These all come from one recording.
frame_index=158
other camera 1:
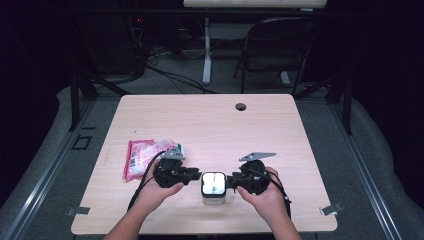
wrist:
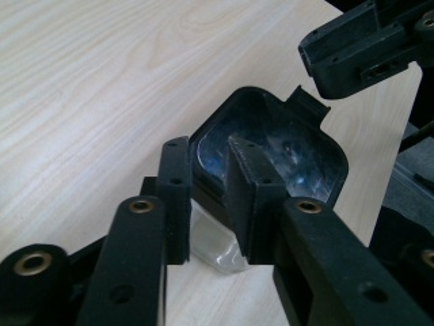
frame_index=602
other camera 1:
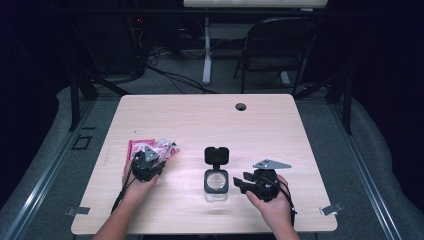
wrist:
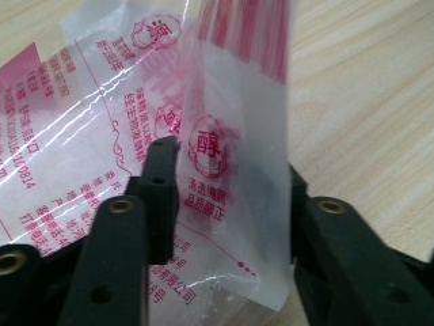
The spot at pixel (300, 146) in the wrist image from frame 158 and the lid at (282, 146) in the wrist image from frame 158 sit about 10 mm from each other.
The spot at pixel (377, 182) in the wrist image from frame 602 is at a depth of 115 mm.
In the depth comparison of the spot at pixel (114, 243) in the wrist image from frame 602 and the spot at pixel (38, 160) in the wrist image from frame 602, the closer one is the spot at pixel (114, 243) in the wrist image from frame 602.
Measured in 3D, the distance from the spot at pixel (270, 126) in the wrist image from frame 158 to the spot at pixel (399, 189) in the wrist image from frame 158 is 1306 mm.
